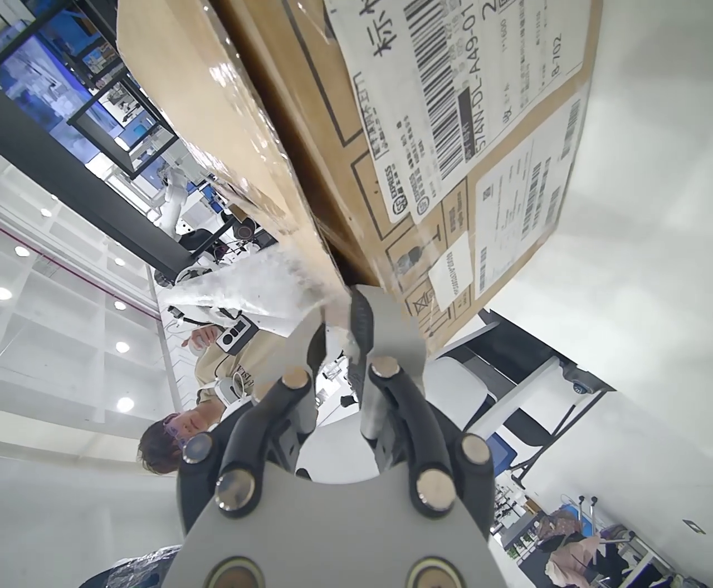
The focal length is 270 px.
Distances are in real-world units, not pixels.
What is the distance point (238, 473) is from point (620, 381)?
400 mm

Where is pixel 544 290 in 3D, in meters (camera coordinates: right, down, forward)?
(0.206, 0.000, 0.273)

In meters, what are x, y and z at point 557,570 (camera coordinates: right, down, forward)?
(1.850, 2.443, 2.074)

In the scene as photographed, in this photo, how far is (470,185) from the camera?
0.112 meters

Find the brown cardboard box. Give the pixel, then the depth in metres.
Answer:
[288,128], 0.066 metres

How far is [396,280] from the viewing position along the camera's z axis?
119 mm

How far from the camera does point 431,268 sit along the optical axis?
0.426 ft

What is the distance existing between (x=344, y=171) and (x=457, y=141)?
48mm

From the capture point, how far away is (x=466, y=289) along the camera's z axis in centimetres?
16.9

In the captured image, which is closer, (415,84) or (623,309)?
(415,84)

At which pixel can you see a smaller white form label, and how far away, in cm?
(517,205), 14.7 cm

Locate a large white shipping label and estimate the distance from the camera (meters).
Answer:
[463, 84], 0.080 meters

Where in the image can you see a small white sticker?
(450, 272)

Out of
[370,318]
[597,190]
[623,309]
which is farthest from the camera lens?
[623,309]

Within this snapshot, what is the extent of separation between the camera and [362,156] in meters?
0.075

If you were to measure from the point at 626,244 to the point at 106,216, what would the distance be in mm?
905

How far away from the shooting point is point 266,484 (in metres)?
0.058

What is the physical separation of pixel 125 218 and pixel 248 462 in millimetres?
888

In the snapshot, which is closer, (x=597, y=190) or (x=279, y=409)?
(x=279, y=409)

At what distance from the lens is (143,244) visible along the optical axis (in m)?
0.686

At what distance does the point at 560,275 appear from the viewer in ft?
0.793
